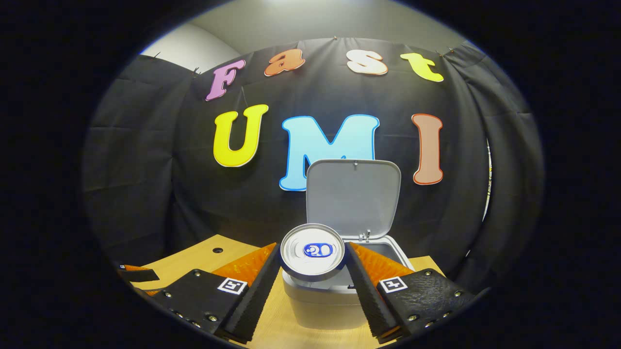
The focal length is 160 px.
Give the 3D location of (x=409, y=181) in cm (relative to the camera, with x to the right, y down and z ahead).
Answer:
(34.7, 1.0, 47.6)

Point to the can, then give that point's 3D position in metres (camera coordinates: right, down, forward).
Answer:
(313, 251), at (0.001, 0.072, 0.123)

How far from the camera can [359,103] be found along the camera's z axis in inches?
19.22

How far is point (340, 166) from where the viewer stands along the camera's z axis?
11.43 inches

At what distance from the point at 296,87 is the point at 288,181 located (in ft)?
1.478

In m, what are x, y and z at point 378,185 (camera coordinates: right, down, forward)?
(0.129, 0.014, 0.284)

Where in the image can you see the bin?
(334, 300)

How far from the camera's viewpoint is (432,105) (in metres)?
0.421

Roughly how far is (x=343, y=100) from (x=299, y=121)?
7.64 inches

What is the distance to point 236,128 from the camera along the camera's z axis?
0.598 meters

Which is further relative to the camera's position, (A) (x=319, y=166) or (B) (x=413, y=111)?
(B) (x=413, y=111)

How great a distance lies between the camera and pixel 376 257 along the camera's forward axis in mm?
104

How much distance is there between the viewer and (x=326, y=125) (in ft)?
1.683

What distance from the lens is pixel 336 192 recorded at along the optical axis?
305mm

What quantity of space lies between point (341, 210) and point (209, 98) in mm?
953

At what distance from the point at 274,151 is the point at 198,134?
0.506 metres

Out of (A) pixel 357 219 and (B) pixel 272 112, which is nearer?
(A) pixel 357 219

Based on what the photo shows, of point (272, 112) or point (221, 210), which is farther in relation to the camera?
point (221, 210)

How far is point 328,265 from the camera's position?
0.368ft
